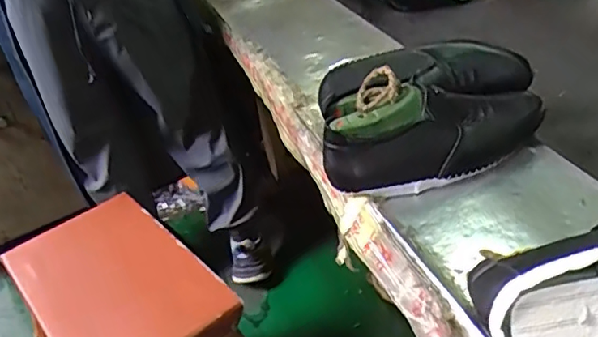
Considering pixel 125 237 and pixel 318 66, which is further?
pixel 318 66

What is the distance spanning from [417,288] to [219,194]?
936 millimetres

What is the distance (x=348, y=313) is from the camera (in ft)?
4.487

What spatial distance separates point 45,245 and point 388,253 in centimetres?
56.5

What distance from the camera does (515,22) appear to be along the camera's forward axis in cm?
110.7

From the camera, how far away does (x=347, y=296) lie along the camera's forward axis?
140.1 cm

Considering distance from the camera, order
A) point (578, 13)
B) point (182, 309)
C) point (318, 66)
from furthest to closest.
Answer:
point (578, 13) → point (318, 66) → point (182, 309)

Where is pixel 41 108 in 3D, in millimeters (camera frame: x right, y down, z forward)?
(-562, -132, 1232)

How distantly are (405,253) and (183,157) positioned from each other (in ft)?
3.000

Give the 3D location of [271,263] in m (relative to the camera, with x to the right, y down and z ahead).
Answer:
(-0.072, 0.252, 1.495)

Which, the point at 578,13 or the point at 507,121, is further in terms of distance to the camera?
the point at 578,13

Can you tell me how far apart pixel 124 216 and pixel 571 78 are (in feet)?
2.441

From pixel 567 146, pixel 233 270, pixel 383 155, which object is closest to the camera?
pixel 383 155

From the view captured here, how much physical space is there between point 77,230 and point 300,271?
71.6 cm

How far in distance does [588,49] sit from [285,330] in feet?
2.954

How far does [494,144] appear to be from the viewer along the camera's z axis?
0.630 m

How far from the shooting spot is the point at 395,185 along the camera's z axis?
614 millimetres

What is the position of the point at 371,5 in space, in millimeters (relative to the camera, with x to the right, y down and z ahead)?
(163, -366, 1266)

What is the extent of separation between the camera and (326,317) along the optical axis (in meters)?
1.383

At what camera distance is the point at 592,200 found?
57.7 cm

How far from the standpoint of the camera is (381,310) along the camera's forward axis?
135.0 cm

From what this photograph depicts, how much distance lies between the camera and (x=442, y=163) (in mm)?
615
